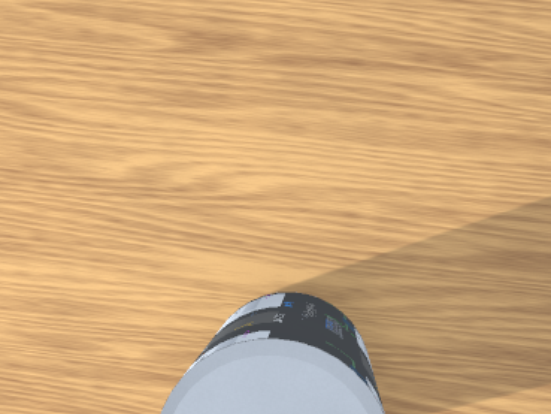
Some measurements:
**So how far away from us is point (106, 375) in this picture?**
31.1cm.

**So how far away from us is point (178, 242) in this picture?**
30.8cm.

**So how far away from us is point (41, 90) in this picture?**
31.1cm.

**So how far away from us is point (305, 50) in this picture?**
30.2cm.

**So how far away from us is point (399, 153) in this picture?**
30.0cm.

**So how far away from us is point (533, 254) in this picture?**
29.6cm.

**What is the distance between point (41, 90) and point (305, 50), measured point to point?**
12.3cm.

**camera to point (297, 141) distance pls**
30.3cm.

